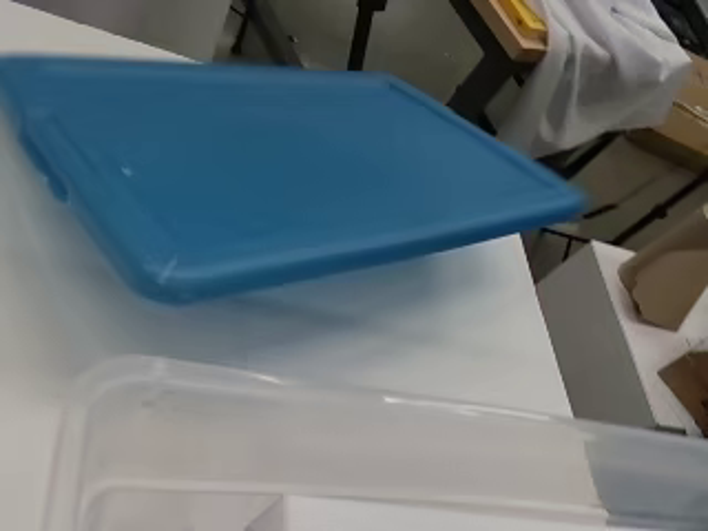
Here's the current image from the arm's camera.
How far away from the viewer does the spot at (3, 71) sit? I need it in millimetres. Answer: approximately 425 mm
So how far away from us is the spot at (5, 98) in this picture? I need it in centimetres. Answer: approximately 41.3 cm
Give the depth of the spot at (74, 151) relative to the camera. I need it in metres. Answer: approximately 0.384 m
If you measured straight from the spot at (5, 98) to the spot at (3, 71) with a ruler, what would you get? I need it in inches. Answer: approximately 1.0 in
